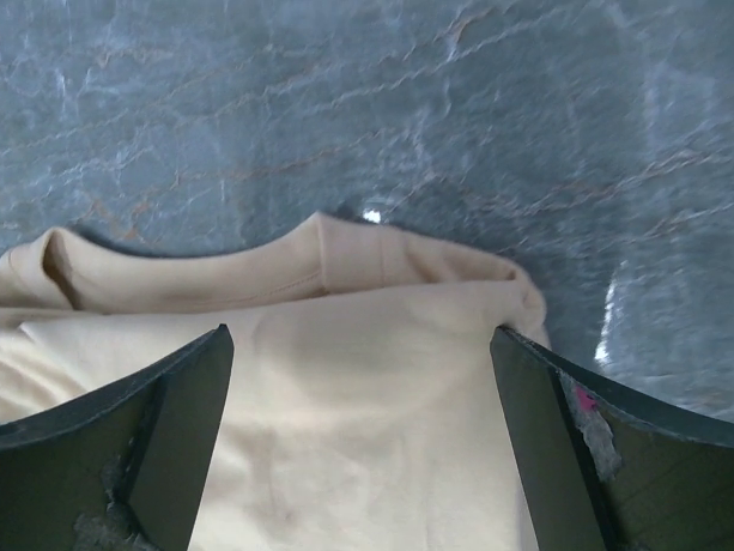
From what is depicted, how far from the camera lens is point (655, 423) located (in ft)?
0.246

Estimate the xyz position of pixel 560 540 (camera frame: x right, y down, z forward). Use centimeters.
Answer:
(4.2, 5.7, 10.0)

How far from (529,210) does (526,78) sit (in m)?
0.046

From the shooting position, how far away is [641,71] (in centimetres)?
15.2

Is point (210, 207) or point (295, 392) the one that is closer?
point (295, 392)

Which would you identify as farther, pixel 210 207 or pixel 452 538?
pixel 210 207

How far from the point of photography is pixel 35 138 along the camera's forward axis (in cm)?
24.4

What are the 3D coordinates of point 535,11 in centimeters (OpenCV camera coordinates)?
(5.8, -9.1, 16.0)

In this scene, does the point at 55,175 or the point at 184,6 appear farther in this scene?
the point at 55,175

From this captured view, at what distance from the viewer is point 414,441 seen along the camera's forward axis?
17.5cm

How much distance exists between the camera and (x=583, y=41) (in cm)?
15.6

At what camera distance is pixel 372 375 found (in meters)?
0.171

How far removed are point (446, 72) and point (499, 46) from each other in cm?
2.0

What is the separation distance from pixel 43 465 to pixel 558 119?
16.9 cm

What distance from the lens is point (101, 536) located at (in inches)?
3.02

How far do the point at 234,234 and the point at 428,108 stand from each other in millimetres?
101

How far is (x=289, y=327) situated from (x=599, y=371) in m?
0.116

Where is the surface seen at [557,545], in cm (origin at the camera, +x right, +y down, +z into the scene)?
(4.2, 6.0, 10.2)

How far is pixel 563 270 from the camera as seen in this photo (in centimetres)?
17.0

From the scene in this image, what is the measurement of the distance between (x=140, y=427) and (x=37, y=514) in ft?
0.092

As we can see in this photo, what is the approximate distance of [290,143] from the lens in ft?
0.646

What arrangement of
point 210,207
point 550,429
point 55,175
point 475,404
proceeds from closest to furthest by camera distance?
point 550,429
point 475,404
point 210,207
point 55,175

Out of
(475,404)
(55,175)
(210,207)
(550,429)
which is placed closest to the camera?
(550,429)
